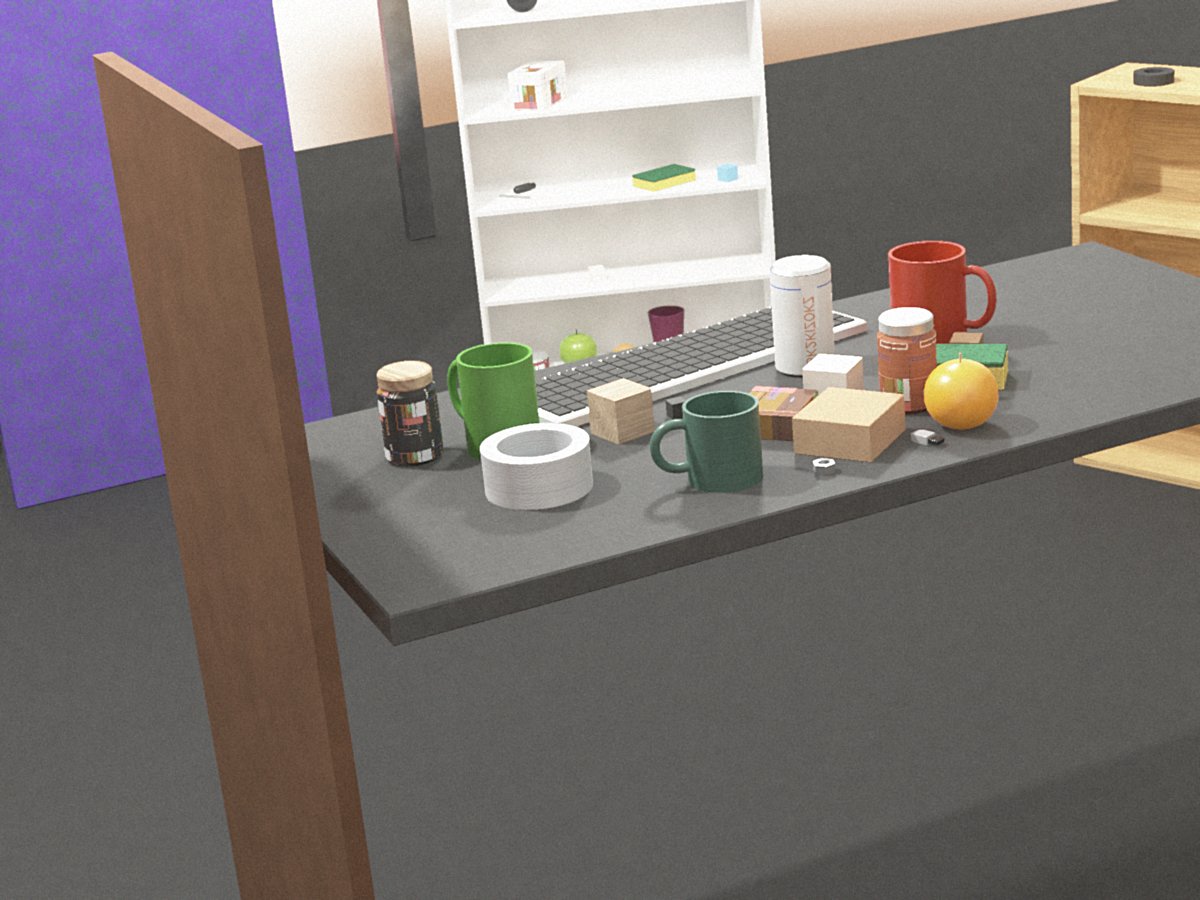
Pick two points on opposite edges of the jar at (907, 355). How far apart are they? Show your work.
Physical size ≈ 10.8 cm
Opposite edges: (907, 308), (907, 413)
Size in pixels = 413 - 308 = 105 px
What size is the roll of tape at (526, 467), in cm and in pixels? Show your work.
Physical size ≈ 10.4 cm
Opposite edges: (483, 472), (590, 460)
Size in pixels = √((590 - 483)² + (472 - 460)²) = 108 px
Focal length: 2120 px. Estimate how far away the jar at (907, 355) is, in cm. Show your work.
Depth = focal length × physical size / size in pixels = 2120 × 10.8 / 105 = 218.1 cm
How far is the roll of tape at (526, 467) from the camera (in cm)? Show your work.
Depth = focal length × physical size / size in pixels = 2120 × 10.4 / 108 = 204.1 cm
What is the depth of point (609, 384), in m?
2.22
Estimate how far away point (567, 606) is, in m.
3.37
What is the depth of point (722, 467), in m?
2.03
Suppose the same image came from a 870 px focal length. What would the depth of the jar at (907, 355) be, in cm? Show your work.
Depth = focal length × physical size / size in pixels = 870 × 10.8 / 105 = 89.5 cm
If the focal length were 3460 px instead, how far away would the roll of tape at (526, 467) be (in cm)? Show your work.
Depth = focal length × physical size / size in pixels = 3460 × 10.4 / 108 = 333.2 cm
